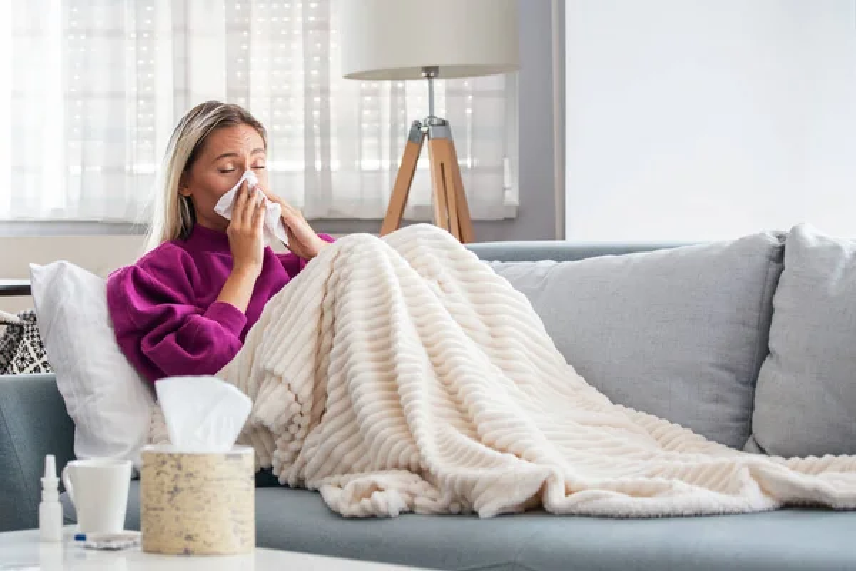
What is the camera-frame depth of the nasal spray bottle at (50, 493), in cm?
296.9
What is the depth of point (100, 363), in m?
4.000
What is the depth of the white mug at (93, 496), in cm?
292.2
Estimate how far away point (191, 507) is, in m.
2.764
